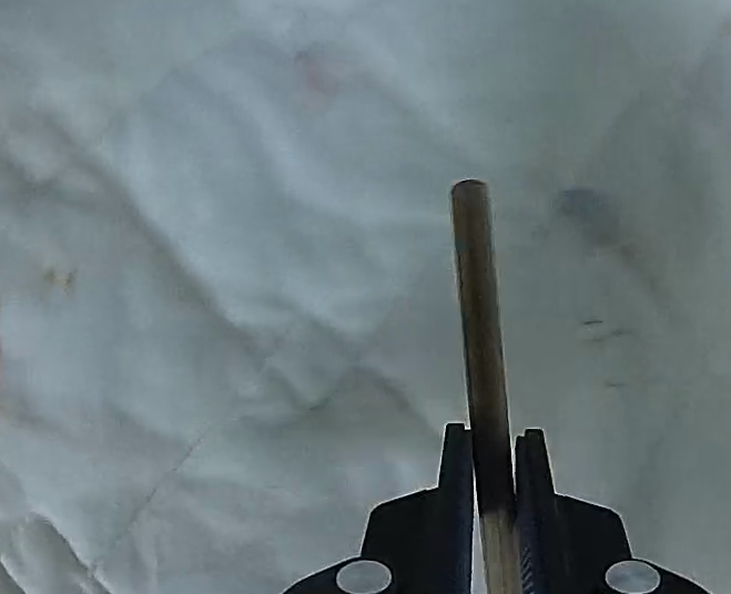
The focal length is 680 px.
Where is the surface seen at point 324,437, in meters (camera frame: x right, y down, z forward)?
(-0.010, 0.031, 0.149)

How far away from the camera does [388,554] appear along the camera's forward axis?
87 mm

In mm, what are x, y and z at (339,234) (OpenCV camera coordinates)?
(-6, -15, 162)

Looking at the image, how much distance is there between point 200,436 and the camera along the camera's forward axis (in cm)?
14.1

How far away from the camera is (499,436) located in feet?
0.374

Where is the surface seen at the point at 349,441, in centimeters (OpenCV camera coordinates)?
(-0.4, 3.2, 15.1)

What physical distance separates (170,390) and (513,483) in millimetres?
74

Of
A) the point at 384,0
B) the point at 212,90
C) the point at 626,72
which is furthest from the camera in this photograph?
the point at 626,72

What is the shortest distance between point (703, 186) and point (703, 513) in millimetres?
108

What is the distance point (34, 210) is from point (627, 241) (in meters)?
0.159

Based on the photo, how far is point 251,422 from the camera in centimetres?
14.5

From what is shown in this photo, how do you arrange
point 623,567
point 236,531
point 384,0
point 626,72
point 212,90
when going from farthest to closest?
point 626,72 > point 384,0 > point 212,90 > point 236,531 > point 623,567

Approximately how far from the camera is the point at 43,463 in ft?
0.424

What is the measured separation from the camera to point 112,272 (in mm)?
143

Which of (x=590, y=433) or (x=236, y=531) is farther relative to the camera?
(x=590, y=433)

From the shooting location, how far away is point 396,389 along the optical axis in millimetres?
157

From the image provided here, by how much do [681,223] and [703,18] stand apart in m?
0.101

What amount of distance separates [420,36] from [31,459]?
148 mm

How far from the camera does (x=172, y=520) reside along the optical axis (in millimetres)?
135

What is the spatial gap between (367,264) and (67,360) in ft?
0.240

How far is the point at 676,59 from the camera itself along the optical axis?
0.220 m

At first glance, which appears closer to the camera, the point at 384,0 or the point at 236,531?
the point at 236,531

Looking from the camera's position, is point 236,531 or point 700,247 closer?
point 236,531
